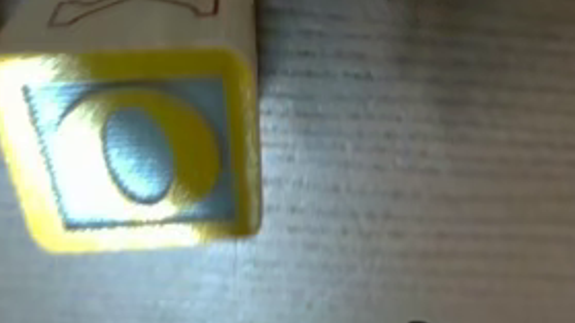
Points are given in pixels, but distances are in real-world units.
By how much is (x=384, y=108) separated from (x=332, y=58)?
0.014 metres

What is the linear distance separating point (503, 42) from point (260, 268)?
65mm

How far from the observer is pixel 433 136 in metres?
0.119

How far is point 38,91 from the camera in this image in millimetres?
76

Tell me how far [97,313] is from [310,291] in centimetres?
4.4

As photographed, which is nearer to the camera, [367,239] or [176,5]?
[176,5]

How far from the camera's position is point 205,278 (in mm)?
137

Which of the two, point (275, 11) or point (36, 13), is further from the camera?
point (275, 11)

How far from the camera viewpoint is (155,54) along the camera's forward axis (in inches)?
2.94

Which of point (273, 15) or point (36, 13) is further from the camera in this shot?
point (273, 15)

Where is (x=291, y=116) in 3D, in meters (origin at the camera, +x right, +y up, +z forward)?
(0.001, 0.008, 0.115)

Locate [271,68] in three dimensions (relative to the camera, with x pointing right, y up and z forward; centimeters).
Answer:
(-0.3, 1.5, 10.9)

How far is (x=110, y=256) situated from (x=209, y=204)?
0.172ft

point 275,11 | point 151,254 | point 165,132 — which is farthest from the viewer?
point 151,254

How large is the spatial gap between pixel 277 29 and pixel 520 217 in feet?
0.208

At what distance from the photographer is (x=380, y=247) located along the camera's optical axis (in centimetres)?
13.5

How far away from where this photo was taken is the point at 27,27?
79 millimetres

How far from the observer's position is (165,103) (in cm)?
7.8

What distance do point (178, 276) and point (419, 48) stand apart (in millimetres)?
66

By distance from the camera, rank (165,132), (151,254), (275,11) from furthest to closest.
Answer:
(151,254) > (275,11) > (165,132)

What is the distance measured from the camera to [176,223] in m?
0.089

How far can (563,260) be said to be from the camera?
140mm

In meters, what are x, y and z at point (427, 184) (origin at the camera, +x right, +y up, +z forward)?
(0.027, -0.004, 0.125)
